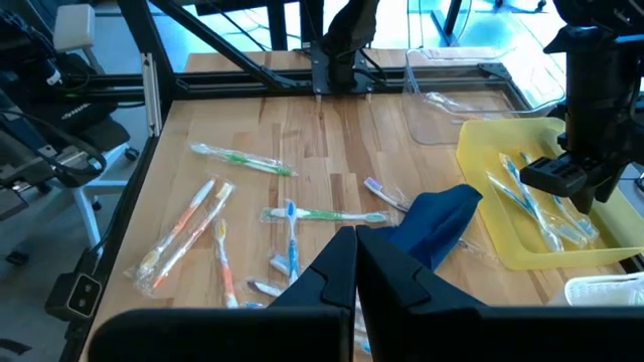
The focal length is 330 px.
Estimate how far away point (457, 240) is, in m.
0.46
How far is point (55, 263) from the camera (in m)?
1.31
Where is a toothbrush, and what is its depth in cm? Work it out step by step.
Location: (235, 157)
Edges: (190, 145), (296, 173)
Apparent size = √((296 − 190)² + (173 − 145)²) = 110 px
True size ≈ 20.4 cm
Distance = focal length × true size ÷ apparent size = 330 × 20.4 ÷ 110 = 61.2 cm
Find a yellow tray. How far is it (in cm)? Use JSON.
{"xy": [490, 137], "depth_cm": 58.7}
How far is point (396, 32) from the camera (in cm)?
254.2
